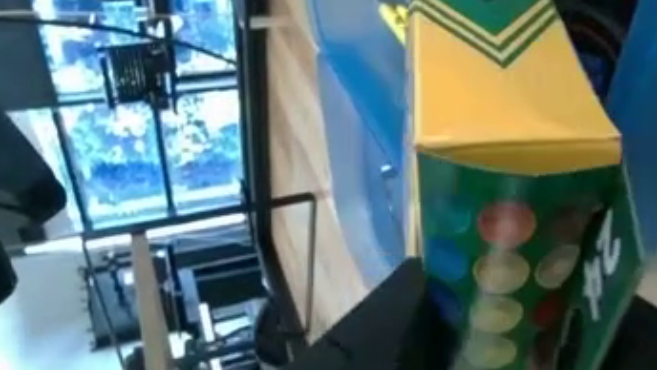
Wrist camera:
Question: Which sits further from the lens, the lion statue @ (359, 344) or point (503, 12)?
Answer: I don't see any lion statue in this image.

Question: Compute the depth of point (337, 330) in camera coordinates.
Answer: 7.7 cm

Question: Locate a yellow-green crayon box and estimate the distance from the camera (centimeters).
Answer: (510, 155), 7.3 cm

